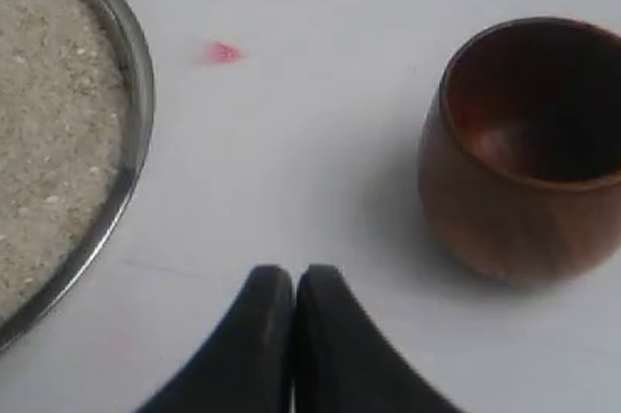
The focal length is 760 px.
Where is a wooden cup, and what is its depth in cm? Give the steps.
Pixel: (548, 131)
Opposite edges: (498, 278), (583, 22)
Size in the image = sqrt((583 - 498)^2 + (278 - 22)^2) = 270 px
Real size: about 8.7 cm
Distance from the camera = focal length * real size / size in the image = 760 * 8.7 / 270 = 24.5 cm
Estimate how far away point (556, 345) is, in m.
0.264
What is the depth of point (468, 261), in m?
0.263
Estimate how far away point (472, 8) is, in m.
0.352
